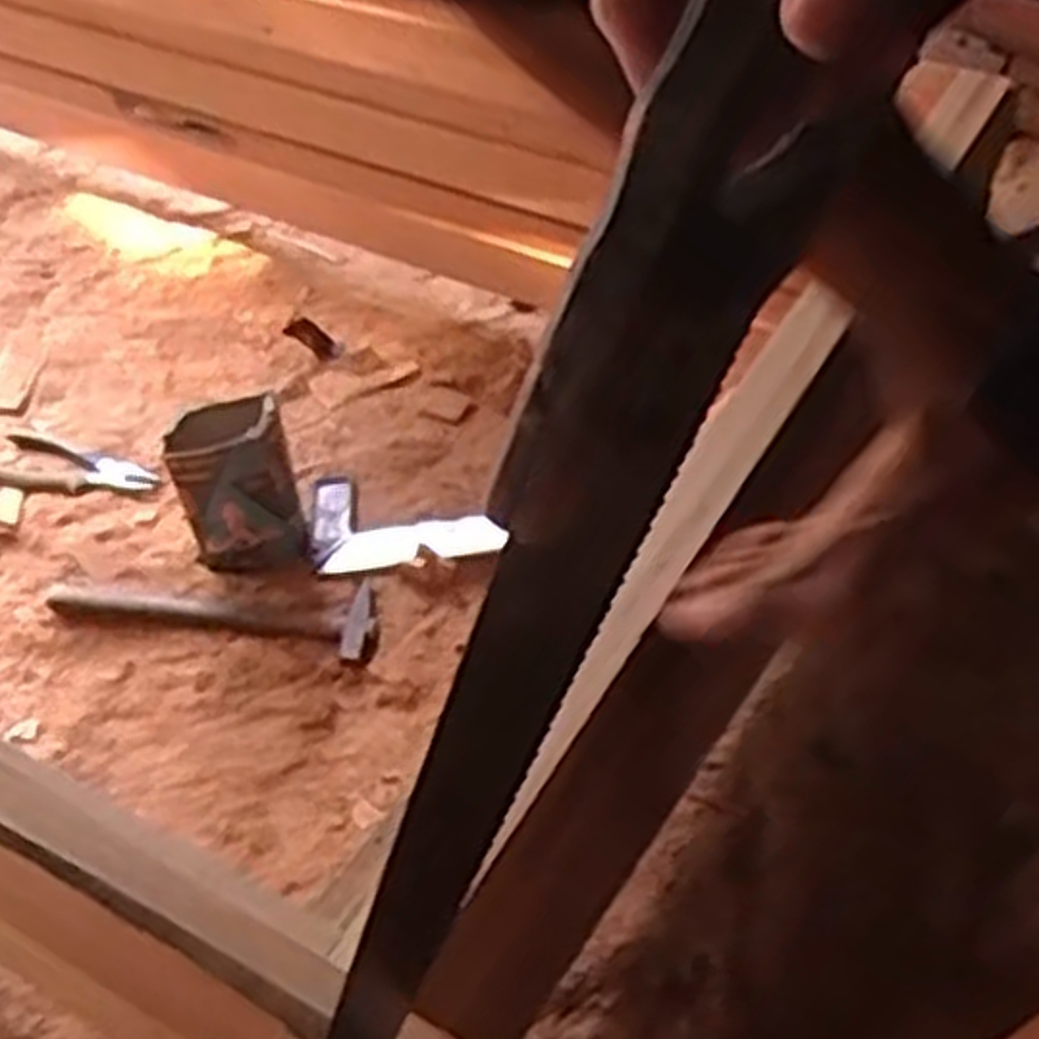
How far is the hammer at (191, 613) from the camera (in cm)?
125.2
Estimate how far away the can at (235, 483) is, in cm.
122.7
